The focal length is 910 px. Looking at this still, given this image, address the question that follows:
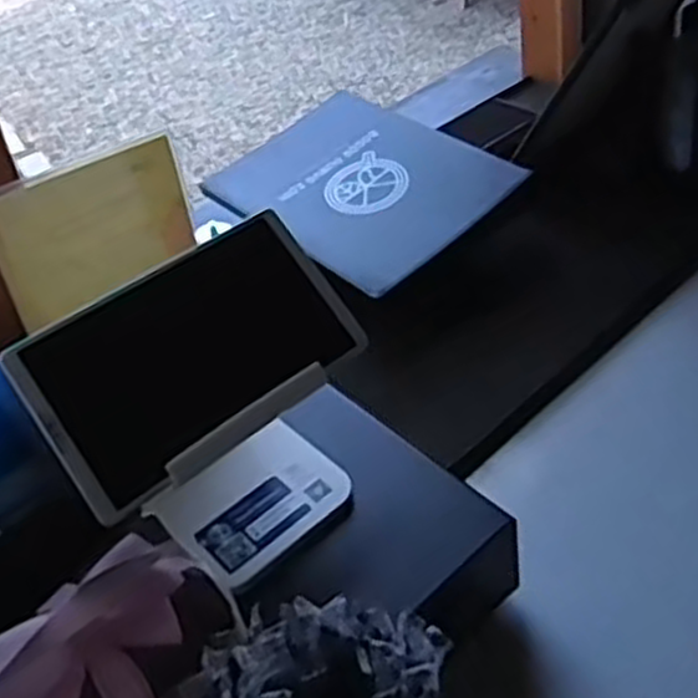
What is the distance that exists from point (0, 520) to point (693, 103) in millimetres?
768

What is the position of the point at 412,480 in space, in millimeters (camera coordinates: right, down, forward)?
(45, 90, 673)

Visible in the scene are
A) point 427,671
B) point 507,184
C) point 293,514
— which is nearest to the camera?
point 427,671

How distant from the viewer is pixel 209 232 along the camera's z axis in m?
0.898

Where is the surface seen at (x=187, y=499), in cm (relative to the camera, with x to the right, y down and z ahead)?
(-11.3, 10.1, 66.4)

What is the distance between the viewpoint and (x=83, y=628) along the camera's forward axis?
1.743 feet

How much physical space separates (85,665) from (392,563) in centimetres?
21.5

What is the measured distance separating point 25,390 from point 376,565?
0.853ft

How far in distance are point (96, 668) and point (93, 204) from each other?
32.9 cm

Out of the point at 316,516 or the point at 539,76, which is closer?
the point at 316,516

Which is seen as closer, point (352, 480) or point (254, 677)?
point (254, 677)

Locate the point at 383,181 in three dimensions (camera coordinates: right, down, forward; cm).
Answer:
(3.8, -18.8, 99.1)

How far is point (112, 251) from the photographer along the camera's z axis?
0.700m

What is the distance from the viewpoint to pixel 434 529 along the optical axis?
65.2 centimetres

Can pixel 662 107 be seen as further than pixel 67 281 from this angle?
Yes

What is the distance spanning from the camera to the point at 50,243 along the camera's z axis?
2.210 ft

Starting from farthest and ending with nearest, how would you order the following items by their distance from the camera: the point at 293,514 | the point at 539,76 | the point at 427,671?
the point at 539,76, the point at 293,514, the point at 427,671

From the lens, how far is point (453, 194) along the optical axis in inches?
37.40

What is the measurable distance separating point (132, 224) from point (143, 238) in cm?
1.4

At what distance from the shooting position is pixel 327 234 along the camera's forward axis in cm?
94.7

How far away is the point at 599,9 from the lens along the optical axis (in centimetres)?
108.3

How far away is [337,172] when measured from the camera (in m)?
1.021

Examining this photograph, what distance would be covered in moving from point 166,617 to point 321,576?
13.8cm
